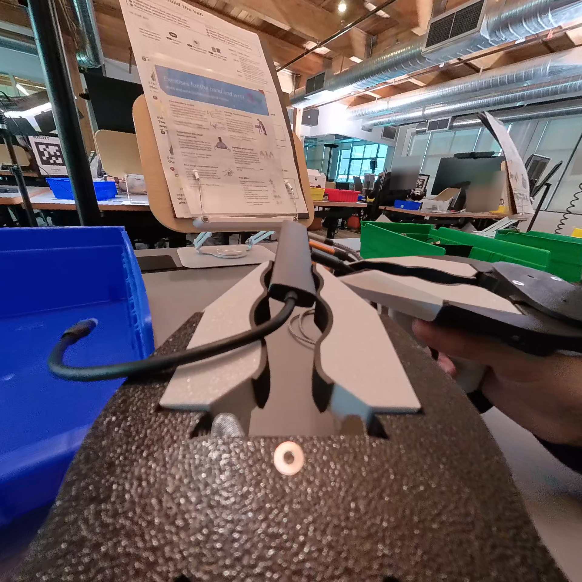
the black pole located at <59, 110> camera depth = 58.7 cm
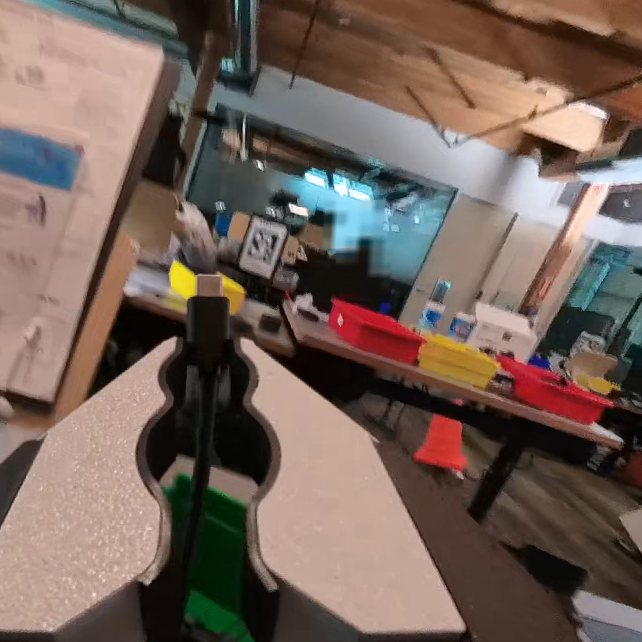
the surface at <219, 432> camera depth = 142.0 cm
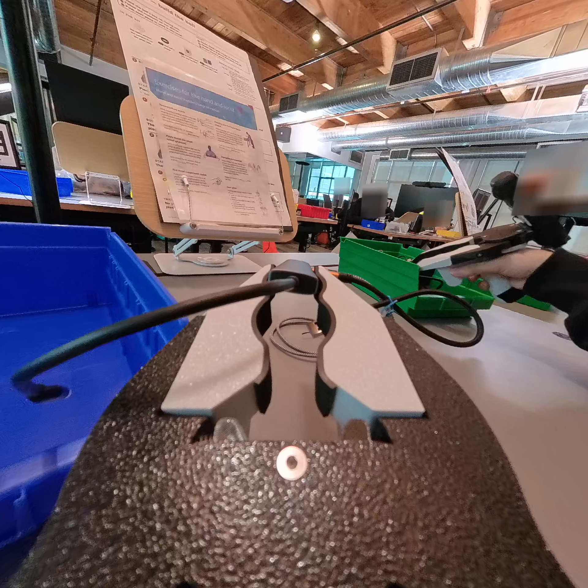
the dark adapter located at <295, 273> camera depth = 11.0 cm
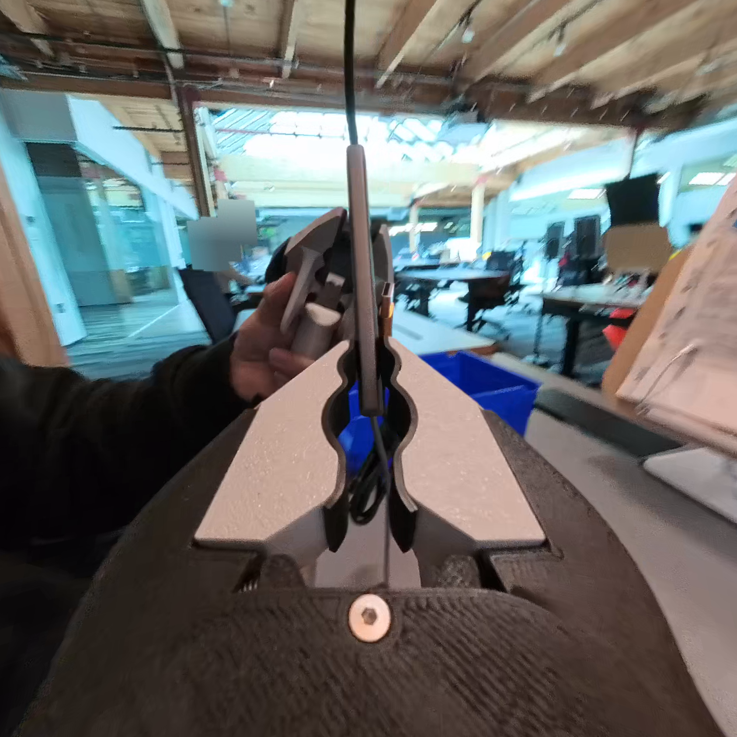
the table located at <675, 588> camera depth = 30.6 cm
